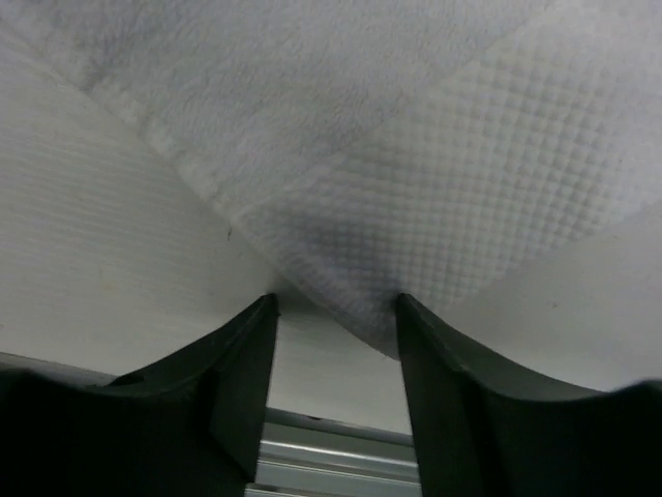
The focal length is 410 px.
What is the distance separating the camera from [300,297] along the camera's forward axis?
0.491 feet

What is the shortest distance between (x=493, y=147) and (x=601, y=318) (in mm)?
95

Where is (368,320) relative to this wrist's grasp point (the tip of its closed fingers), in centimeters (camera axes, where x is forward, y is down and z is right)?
(0.5, 0.7, 1.3)

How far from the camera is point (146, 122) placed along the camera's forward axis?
0.366ft

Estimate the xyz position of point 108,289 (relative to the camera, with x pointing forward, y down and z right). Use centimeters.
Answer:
(14.3, 1.2, -8.2)

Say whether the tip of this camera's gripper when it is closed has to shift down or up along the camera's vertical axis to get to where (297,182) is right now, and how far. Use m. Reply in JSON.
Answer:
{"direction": "up", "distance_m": 0.040}

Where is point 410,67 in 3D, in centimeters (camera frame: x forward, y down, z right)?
(10.7, -4.9, 1.9)

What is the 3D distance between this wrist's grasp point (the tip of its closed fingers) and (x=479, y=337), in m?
0.064

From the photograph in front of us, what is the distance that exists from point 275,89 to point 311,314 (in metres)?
0.081

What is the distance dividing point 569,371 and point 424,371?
4.77 inches

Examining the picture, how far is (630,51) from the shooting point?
107 millimetres

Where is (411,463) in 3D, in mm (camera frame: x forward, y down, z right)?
(216, 111, 38)

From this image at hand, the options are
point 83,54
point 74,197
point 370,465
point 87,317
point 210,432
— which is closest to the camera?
point 210,432

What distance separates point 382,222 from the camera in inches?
5.26

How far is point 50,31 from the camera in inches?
3.86

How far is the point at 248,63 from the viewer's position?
10.5 cm

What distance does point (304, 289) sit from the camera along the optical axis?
146 mm

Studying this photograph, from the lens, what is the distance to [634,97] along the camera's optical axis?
11.4cm

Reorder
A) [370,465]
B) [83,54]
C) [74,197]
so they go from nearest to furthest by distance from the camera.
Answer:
[83,54]
[74,197]
[370,465]

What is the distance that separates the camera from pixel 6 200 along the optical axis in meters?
0.122

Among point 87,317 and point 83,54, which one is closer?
point 83,54

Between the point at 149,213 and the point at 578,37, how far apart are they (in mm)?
132

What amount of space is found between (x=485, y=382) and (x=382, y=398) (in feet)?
0.411

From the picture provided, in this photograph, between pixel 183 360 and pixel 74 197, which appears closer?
pixel 183 360

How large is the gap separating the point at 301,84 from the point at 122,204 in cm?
6.7

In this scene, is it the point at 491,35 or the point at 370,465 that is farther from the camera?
the point at 370,465

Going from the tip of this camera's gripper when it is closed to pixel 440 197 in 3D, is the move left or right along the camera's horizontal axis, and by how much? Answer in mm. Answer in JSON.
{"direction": "right", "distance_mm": 33}
